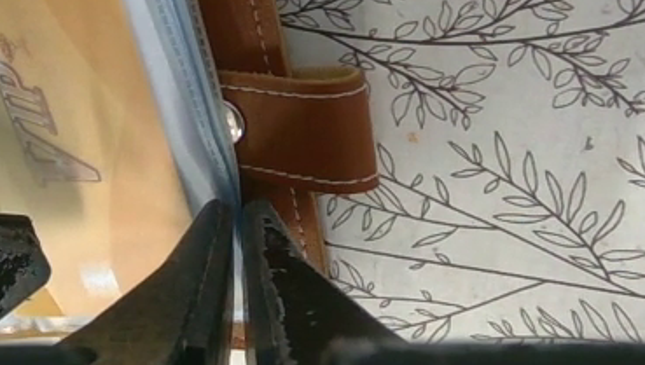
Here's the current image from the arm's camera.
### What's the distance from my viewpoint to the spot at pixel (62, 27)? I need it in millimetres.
The distance from the camera to the spot at pixel (62, 27) is 131 mm.

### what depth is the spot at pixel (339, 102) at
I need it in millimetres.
The spot at pixel (339, 102) lies at roughly 132 mm from the camera.

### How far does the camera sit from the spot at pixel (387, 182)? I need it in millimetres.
Relative to the camera, the spot at pixel (387, 182) sits at a depth of 147 mm.

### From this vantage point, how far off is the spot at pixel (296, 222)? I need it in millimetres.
The spot at pixel (296, 222) is at a depth of 149 mm.

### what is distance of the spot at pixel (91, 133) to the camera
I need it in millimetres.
Seen from the camera, the spot at pixel (91, 133) lies at a depth of 142 mm.

